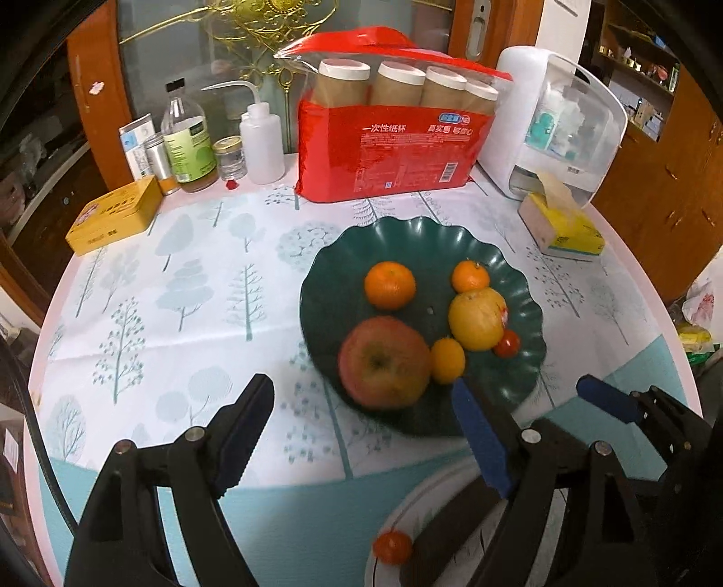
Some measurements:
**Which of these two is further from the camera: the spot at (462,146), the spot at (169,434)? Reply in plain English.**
The spot at (462,146) is farther.

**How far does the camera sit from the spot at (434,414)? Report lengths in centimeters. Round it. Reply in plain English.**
21 centimeters or so.

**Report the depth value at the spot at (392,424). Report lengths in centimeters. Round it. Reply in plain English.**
About 19 centimeters from the camera.

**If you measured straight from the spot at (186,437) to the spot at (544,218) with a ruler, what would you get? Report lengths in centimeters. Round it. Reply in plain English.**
My estimate is 45 centimeters.

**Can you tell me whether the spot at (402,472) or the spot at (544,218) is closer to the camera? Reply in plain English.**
I'd say the spot at (402,472).

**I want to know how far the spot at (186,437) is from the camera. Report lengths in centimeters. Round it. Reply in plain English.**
About 7 centimeters from the camera.

